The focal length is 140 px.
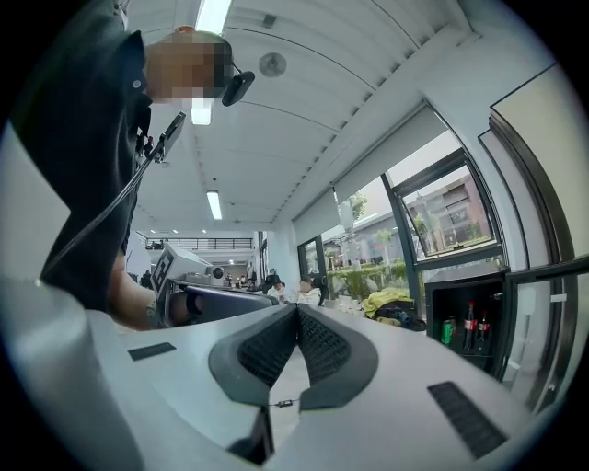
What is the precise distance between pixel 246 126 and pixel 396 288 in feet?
8.956

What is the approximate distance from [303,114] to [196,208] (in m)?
2.989

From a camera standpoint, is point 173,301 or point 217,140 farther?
point 217,140

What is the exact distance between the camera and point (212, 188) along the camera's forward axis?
2.408 metres

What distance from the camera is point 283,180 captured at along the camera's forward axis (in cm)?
258.4

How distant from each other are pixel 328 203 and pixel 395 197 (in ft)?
3.967

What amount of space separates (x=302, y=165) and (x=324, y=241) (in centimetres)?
149.0

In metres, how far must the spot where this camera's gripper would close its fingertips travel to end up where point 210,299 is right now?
0.097

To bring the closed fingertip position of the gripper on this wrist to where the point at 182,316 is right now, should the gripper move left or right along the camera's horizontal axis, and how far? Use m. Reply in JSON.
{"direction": "left", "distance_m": 0.153}

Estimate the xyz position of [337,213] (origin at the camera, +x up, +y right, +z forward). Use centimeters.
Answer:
(34.4, 65.5, 217.6)

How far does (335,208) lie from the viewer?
221.5cm

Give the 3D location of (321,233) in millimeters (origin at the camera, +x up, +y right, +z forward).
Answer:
(37, 468, 2570)

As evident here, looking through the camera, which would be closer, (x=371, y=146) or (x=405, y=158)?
(x=405, y=158)

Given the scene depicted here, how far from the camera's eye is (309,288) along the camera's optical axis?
6.821 ft

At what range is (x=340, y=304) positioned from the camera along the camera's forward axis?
2.077 meters

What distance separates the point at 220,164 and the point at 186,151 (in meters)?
0.597

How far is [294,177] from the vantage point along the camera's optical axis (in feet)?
8.278

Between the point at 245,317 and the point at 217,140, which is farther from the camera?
the point at 217,140

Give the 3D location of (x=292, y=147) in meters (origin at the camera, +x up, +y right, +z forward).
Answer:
(1.288, -0.065, 1.846)

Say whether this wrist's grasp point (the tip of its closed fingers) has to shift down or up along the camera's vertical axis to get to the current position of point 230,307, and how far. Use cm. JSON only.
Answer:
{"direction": "down", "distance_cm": 2.3}

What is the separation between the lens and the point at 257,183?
255.7 cm

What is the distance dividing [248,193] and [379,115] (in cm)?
263.4

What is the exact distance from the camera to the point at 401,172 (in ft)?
4.155

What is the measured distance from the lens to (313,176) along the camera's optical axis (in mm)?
2324

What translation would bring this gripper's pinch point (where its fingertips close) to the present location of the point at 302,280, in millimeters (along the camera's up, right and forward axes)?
(-672, 99, 2068)

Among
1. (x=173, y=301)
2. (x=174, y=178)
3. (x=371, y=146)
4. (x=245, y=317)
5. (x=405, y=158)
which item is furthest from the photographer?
(x=174, y=178)

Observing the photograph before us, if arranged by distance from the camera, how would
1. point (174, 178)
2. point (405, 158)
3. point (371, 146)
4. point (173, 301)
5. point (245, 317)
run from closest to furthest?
1. point (245, 317)
2. point (173, 301)
3. point (405, 158)
4. point (371, 146)
5. point (174, 178)
